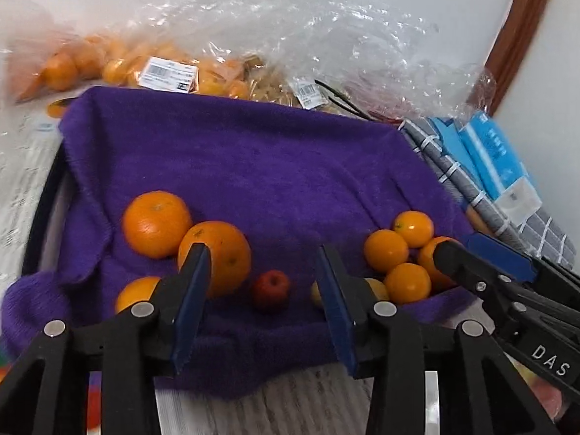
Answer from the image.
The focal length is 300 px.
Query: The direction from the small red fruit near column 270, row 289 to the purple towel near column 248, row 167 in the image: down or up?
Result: up
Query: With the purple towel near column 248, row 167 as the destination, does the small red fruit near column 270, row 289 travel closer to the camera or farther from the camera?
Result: farther
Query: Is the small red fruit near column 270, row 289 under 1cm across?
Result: no
